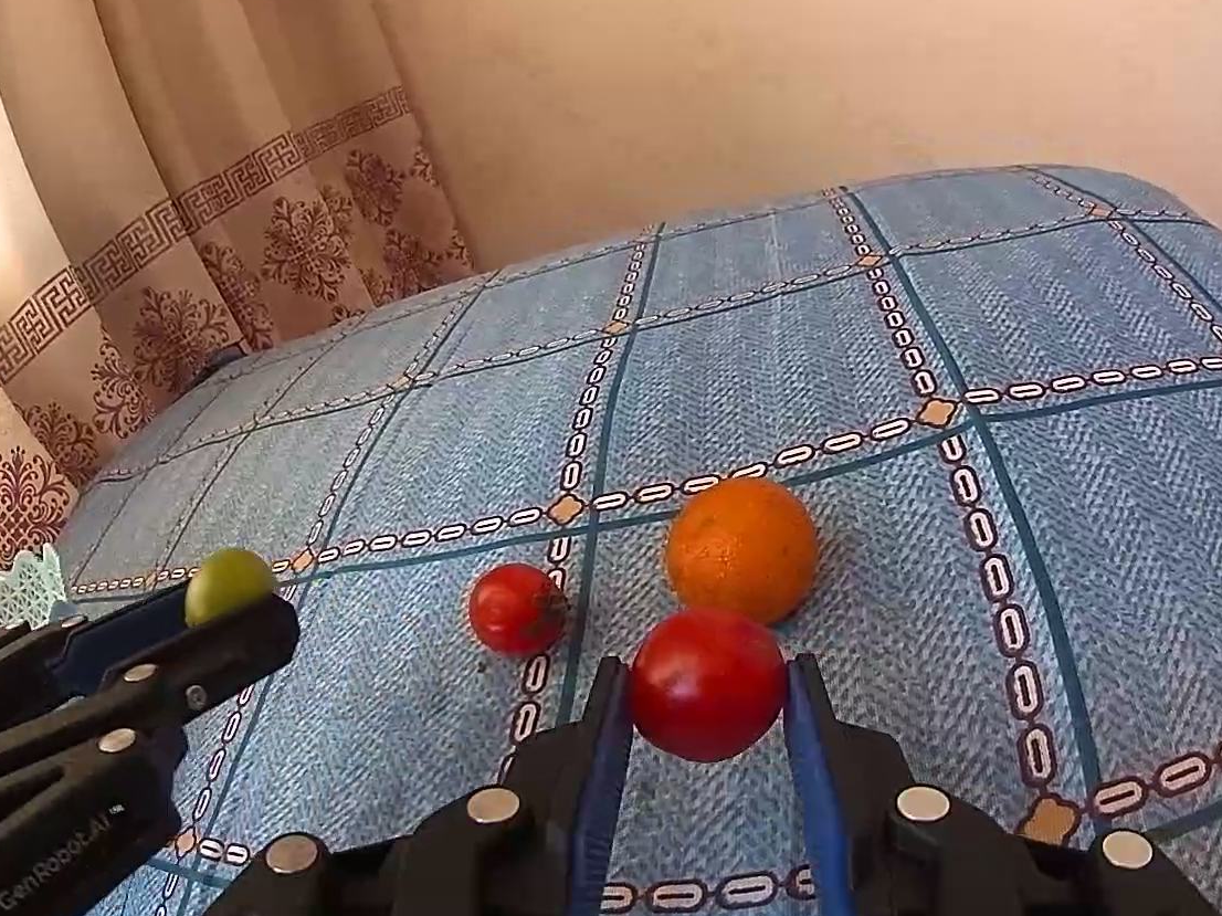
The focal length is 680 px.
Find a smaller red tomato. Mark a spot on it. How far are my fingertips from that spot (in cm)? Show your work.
Where the fingertips would meet: at (713, 690), depth ≈ 12.9 cm
Smaller red tomato: at (516, 609), depth ≈ 17.6 cm
Ahead = object depth - fingertip depth = 17.6 - 12.9 = 4.7 cm
Right of the fingertips ≈ -5.2 cm
Down from the fingertips ≈ -0.8 cm
Total distance = √(ahead² + right² + down²) = √(4.7² + (-5.2)² + (-0.8)²) = 7.1 cm
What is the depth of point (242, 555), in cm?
14.4
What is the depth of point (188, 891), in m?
0.14
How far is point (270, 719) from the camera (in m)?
0.19
